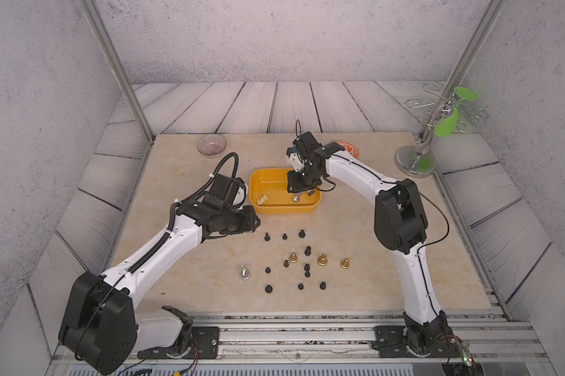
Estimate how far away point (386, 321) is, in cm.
81.6
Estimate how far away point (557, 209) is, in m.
0.695
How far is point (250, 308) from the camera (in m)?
0.804
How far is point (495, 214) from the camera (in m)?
0.892
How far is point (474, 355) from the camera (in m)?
0.735
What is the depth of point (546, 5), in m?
0.716
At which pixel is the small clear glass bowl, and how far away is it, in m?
(211, 145), 1.183 m
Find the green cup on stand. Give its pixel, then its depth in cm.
(445, 127), 101.8 cm
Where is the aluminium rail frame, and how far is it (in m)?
(483, 343), 0.758 m
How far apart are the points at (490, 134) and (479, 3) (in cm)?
39.5
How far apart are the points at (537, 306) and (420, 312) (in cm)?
38.9
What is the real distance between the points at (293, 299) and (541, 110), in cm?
81.0
